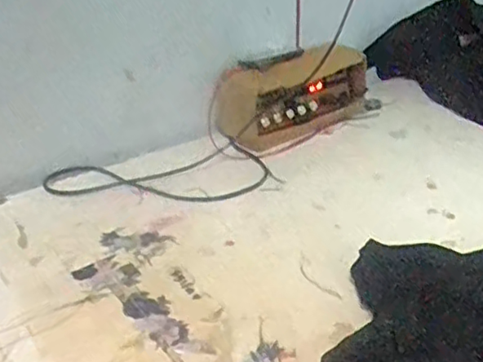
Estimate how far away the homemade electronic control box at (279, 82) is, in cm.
74.8
